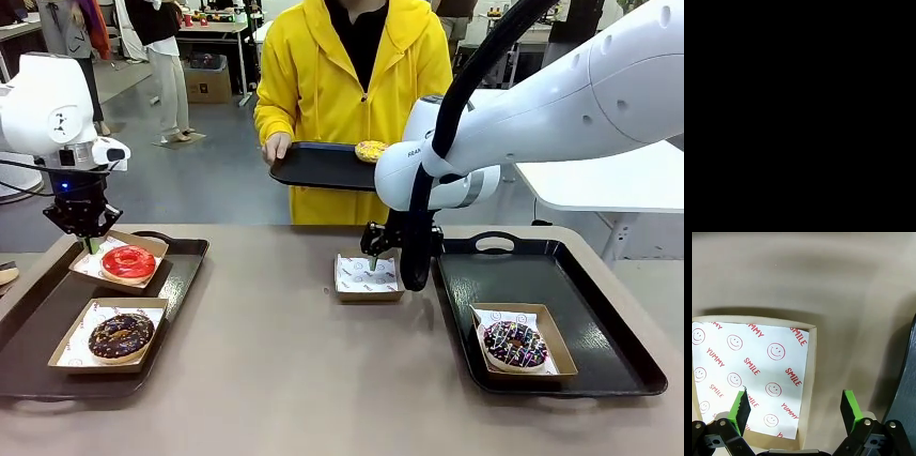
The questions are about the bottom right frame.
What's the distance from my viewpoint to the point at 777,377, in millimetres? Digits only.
169

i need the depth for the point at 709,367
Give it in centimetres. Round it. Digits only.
17

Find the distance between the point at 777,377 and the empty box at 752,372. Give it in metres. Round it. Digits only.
0.03

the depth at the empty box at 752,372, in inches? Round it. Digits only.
7

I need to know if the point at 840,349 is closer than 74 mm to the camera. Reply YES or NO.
NO

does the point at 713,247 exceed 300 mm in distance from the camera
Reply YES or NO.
NO

